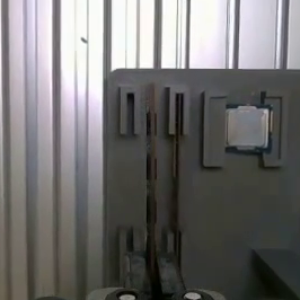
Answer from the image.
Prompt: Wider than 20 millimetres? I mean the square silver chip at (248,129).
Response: Yes

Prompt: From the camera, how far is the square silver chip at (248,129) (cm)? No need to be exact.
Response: 34 centimetres

